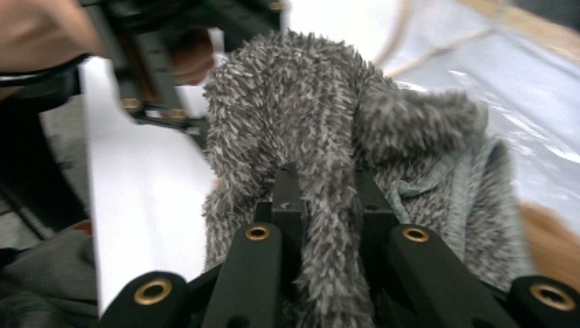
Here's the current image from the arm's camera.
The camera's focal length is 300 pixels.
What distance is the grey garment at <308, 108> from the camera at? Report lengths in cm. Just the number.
9.5
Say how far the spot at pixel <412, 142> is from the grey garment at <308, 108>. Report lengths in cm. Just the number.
3.4
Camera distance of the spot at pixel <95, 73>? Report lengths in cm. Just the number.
38.0
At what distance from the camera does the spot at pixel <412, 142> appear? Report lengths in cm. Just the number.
9.3
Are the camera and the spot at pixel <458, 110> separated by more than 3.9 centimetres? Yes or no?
Yes.
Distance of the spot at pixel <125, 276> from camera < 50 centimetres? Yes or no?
Yes.
